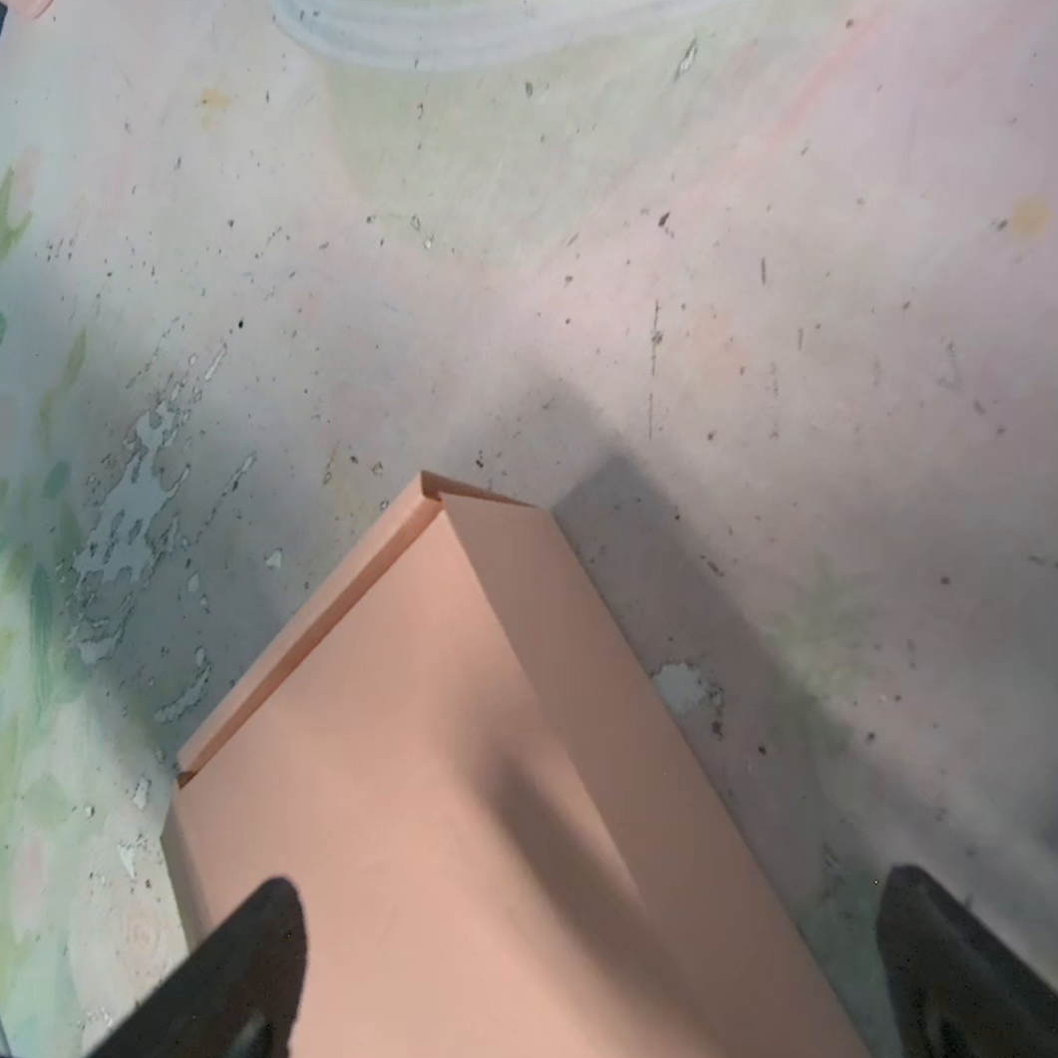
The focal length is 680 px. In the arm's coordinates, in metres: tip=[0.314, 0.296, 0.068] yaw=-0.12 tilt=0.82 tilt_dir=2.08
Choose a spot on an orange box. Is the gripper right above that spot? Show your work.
Orange box: pixel (443, 759)
Spot straight below the gripper: (617, 883)
Offset right in the picture ≈ -0.035 m
Offset up in the picture ≈ 0.015 m
Picture right, in the arm's axes = (cos(yaw), sin(yaw)) = (cos(-0.12), sin(-0.12)) = (0.993, -0.120)
Picture up, in the arm's axes = (-sin(yaw), cos(yaw)) = (0.120, 0.993)
Move = offset right * picture right + offset up * picture up = -0.035 * (0.993, -0.120) + 0.015 * (0.120, 0.993) = (-0.033, 0.019) m
Goal = tip + move = (0.314, 0.296) + (-0.033, 0.019) = (0.281, 0.315) m
Distance to move = sqrt((-0.033)^2 + 0.019^2) = 0.038 m
Lined up (within 0.02 m)? 0.038 >= 0.02, so no
